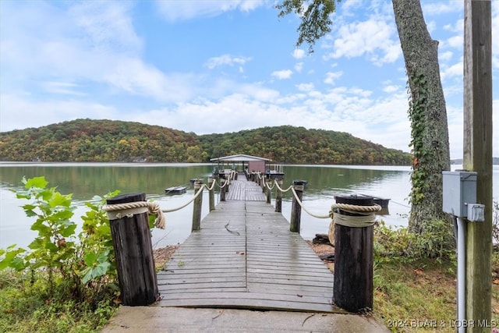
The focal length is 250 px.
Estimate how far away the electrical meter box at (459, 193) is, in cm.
137.4
